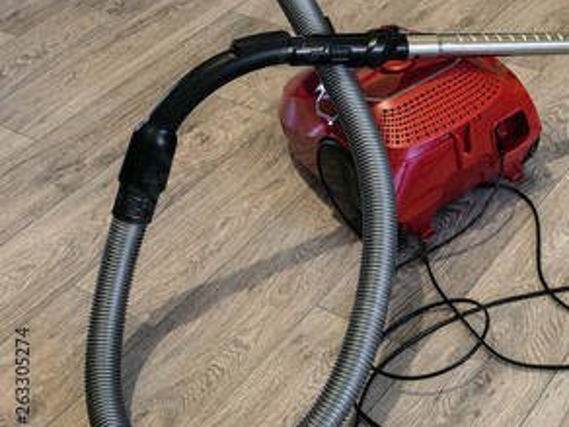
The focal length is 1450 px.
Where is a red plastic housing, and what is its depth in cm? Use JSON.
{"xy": [425, 127], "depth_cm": 185.1}
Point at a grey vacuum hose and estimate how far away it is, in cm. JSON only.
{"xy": [355, 334], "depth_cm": 168.7}
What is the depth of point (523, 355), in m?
1.807
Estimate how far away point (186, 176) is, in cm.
207.8
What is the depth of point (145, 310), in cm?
187.4
